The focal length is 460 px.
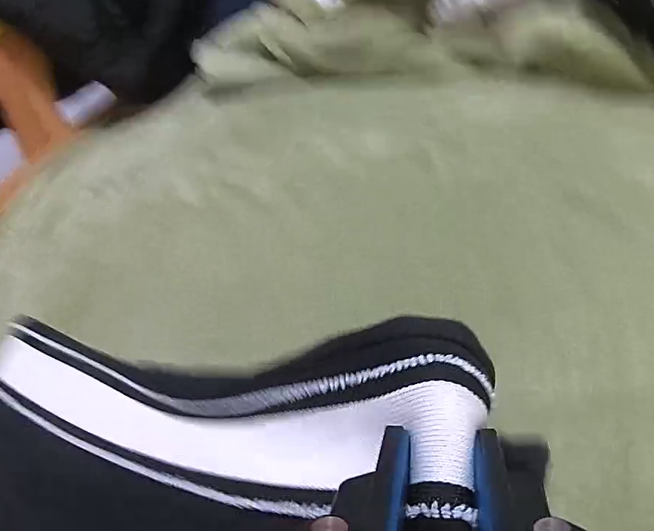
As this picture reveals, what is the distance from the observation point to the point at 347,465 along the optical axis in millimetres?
141

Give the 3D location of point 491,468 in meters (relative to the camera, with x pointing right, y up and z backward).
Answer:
(0.037, -0.047, -0.093)

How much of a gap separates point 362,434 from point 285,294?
0.16 meters

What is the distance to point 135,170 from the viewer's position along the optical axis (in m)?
0.58

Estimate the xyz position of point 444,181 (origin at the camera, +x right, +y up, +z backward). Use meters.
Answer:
(0.092, 0.069, -0.357)

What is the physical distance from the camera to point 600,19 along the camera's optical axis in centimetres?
43.0

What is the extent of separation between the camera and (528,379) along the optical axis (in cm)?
20.1

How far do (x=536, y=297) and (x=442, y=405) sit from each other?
148 mm

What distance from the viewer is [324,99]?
0.58 meters

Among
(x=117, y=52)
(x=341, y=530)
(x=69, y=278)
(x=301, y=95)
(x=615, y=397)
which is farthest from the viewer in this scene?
(x=117, y=52)

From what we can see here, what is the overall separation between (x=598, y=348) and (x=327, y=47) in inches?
21.30

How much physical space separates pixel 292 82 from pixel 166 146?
206 millimetres

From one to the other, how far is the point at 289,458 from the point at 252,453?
0.02 meters

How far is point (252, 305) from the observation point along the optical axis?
0.30 metres

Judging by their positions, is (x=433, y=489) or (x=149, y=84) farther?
(x=149, y=84)

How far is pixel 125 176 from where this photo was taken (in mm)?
579

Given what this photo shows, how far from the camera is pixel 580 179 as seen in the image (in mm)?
322

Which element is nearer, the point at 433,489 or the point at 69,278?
the point at 433,489

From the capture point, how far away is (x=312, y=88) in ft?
2.08

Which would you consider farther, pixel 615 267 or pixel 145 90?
pixel 145 90

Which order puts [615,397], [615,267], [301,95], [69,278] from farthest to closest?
[301,95]
[69,278]
[615,267]
[615,397]

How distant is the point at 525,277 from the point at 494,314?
0.04 meters

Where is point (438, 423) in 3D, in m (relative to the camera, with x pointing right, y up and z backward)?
(0.030, -0.044, -0.118)
